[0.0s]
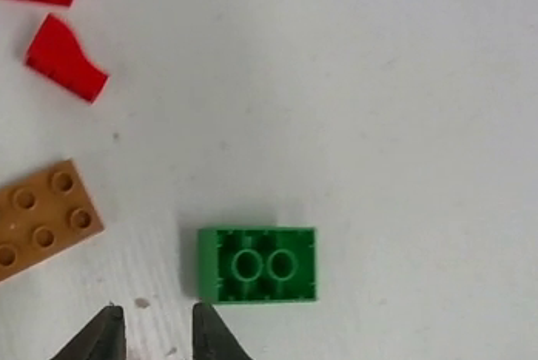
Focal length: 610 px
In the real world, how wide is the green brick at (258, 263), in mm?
31 millimetres

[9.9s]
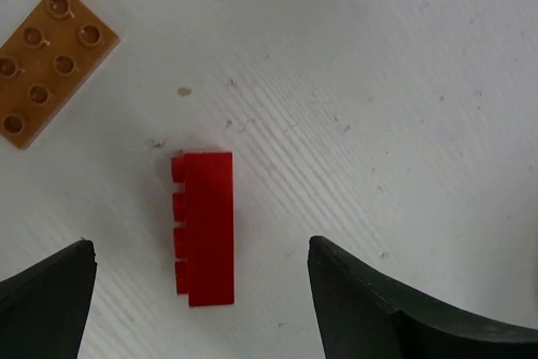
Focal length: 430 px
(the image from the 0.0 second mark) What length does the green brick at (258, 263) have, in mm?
51 millimetres

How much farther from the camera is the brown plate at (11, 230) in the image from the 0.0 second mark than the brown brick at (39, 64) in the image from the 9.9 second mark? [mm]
59 millimetres

